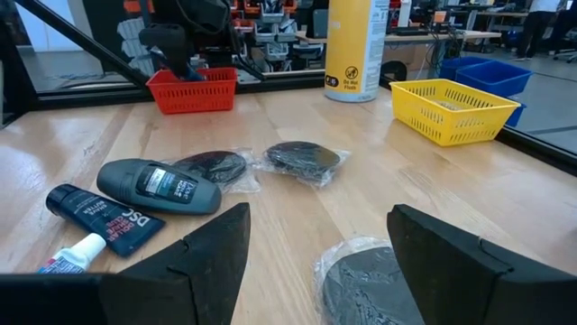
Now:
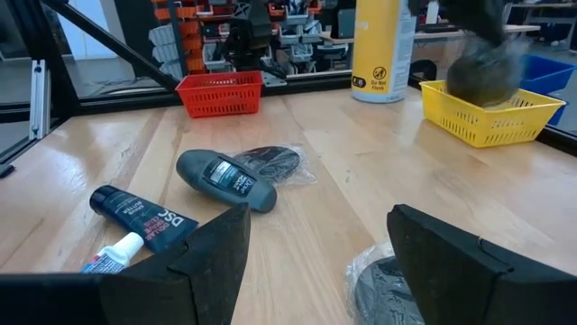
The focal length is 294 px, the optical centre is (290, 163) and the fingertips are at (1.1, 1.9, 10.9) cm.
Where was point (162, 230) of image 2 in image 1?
[127, 231]
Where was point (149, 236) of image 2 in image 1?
[112, 237]
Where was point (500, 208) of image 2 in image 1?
[462, 203]
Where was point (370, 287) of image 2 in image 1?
[338, 283]
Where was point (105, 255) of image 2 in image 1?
[61, 258]
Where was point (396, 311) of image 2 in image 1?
[362, 305]
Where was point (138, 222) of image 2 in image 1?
[99, 222]
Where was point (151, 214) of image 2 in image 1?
[114, 214]
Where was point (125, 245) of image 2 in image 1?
[85, 246]
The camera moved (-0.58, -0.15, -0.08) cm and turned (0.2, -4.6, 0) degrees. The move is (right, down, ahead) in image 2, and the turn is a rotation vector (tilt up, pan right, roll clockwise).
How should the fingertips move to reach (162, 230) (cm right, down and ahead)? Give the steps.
Match in image 1: (127, 231)
Lens distortion: small
Without the rotation = (127, 231) rotated by (-0.2, 4.6, 0) degrees = (156, 229)
Disparity in x = 156 - 162 = -6 px, too small to triangulate
Estimated depth ≈ 25.5 cm
Right of the camera = (x - centre x) · depth / focal length = (162 - 290) · 25.5 / 294 = -11.1 cm
Down from the camera = (y - centre y) · depth / focal length = (230 - 163) · 25.5 / 294 = 5.8 cm
From the fingertips = (right, down, depth) - fingertips = (-11.1, 5.8, 25.5) - (1.1, 1.9, 10.9) = (-12.2, 3.9, 14.6) cm
Would the fingertips close on that exact spot? no
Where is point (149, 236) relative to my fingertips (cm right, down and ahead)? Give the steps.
Match in image 1: (112, 237)
Lens distortion: small
Without the rotation = (112, 237) rotated by (-0.2, 4.6, 0) degrees = (143, 235)
Disparity in x = 143 - 149 = -6 px, too small to triangulate
Estimated depth ≈ 24.8 cm
Right of the camera = (x - centre x) · depth / focal length = (149 - 290) · 24.8 / 294 = -11.9 cm
Down from the camera = (y - centre y) · depth / focal length = (236 - 163) · 24.8 / 294 = 6.2 cm
From the fingertips = (right, down, depth) - fingertips = (-11.9, 6.2, 24.8) - (1.1, 1.9, 10.9) = (-13.0, 4.3, 13.9) cm
Would the fingertips close on that exact spot? no
